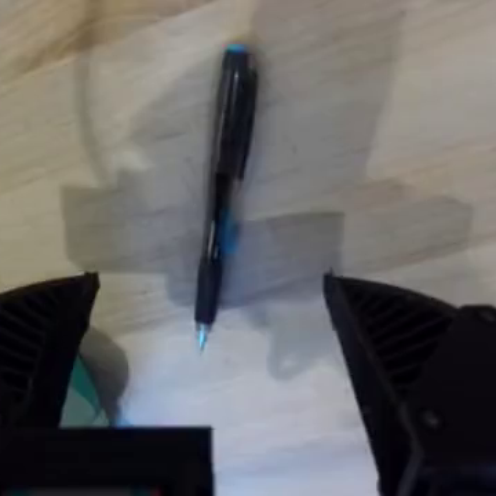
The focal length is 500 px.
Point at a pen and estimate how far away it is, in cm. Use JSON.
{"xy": [237, 84], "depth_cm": 20.7}
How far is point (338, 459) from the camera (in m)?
0.288
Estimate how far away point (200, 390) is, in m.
0.277
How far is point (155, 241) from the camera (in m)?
0.246
